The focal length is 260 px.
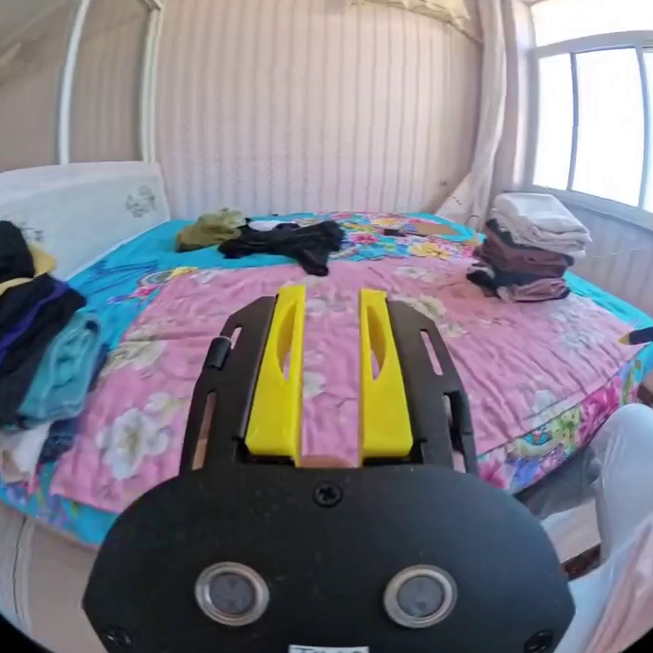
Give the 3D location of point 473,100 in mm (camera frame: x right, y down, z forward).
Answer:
(1220, -1824, 1448)

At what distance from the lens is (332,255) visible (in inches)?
41.22

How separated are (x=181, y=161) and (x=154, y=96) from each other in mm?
591

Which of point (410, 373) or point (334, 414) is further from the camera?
point (334, 414)

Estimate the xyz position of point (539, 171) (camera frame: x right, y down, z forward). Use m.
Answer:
(1.675, -1.153, 1.411)

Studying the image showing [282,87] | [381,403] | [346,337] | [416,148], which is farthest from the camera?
[416,148]

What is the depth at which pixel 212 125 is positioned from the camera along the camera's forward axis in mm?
1462

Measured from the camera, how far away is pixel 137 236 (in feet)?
4.13

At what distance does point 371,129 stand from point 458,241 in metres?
1.15

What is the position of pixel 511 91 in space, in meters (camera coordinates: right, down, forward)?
(1.391, -1.698, 1.151)

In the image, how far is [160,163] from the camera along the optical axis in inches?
60.56

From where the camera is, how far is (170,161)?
1.55 m

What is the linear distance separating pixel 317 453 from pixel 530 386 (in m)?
0.40

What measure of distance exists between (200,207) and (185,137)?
0.56m

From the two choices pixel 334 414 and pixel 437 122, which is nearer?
pixel 334 414

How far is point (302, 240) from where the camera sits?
1.06 meters

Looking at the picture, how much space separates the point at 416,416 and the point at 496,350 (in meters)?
0.55

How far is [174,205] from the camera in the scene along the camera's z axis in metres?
1.74

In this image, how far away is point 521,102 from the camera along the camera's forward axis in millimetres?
1148

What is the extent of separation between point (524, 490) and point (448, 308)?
1.581 ft

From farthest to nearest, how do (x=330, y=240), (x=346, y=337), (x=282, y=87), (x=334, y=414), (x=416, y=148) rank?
1. (x=416, y=148)
2. (x=282, y=87)
3. (x=330, y=240)
4. (x=346, y=337)
5. (x=334, y=414)

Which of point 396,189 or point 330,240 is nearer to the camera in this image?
point 330,240

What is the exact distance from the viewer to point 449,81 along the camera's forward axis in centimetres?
136.5
